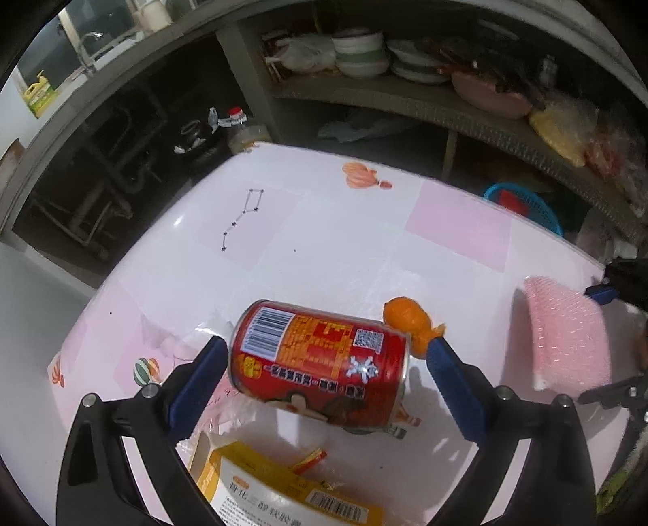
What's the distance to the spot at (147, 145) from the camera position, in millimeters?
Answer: 836 mm
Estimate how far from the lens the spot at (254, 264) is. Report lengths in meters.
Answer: 0.219 m
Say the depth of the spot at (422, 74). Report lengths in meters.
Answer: 0.481 m
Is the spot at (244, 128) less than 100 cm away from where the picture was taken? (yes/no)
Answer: Yes
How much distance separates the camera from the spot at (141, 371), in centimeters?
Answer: 19.1 cm
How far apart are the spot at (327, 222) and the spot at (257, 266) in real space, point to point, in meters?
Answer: 0.074 m
